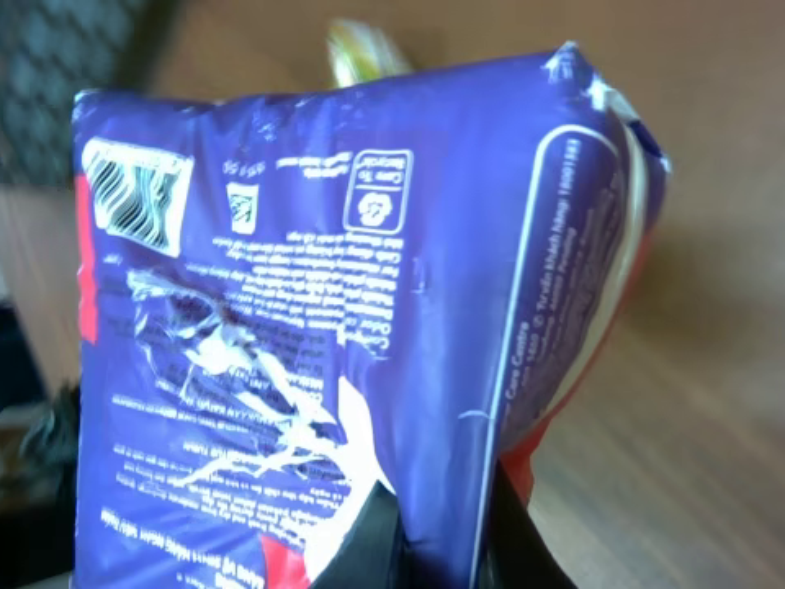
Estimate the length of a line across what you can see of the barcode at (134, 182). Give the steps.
Actual span ≈ 1.8 cm
Edge pixels: (124, 237), (141, 148)
Span in the image = √((141 − 124)² + (237 − 148)²) = 91 px
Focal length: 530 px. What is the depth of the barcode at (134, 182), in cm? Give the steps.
Distance from the camera = focal length × actual span / span in the image = 530 × 1.8 / 91 = 10.5 cm
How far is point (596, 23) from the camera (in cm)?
25.0
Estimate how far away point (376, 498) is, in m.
0.076
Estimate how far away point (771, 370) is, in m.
0.200
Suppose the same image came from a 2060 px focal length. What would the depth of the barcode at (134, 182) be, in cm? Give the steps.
Distance from the camera = focal length × actual span / span in the image = 2060 × 1.8 / 91 = 40.7 cm
